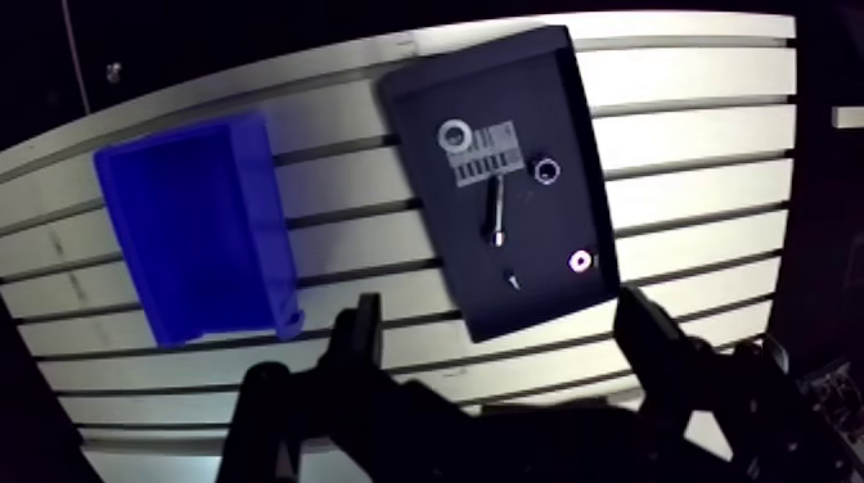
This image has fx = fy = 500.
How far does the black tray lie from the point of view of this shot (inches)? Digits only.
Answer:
12.6
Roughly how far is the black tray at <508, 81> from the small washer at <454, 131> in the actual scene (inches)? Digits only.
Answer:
2.0
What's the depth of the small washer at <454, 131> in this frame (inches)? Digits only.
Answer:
13.1
